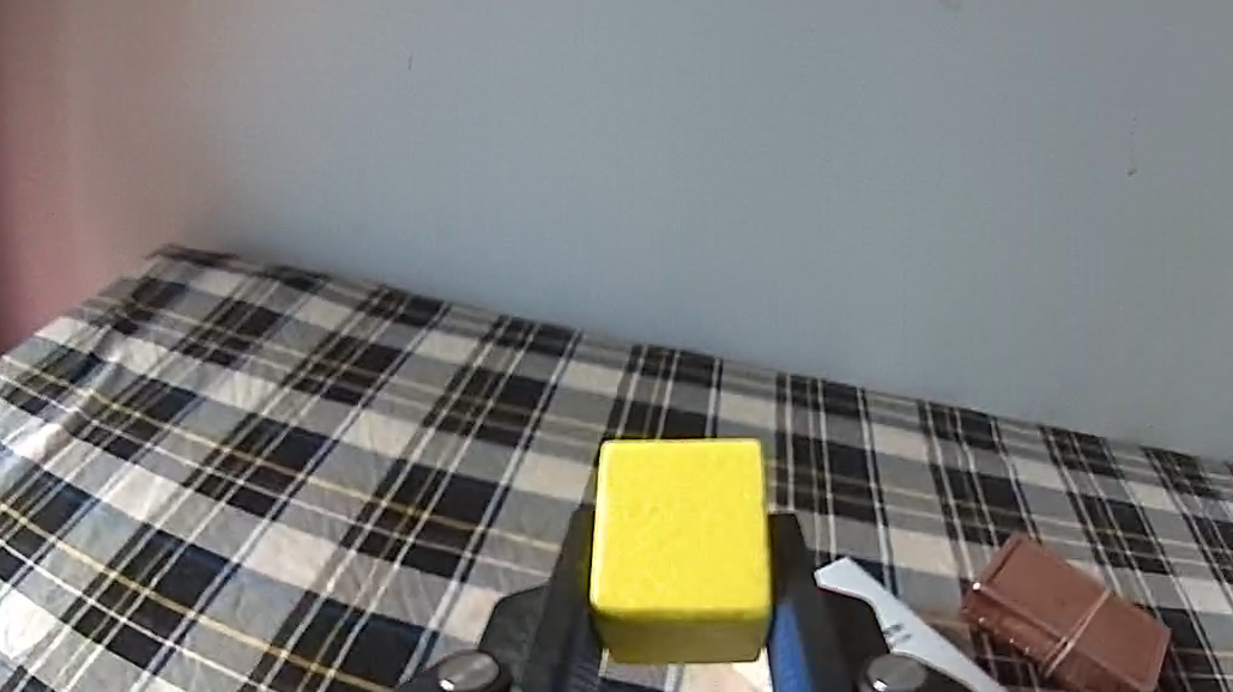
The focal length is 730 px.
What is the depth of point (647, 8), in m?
0.308
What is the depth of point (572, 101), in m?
0.329
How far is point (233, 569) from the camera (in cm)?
18.8
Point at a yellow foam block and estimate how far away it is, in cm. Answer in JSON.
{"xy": [680, 551], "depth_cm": 10.1}
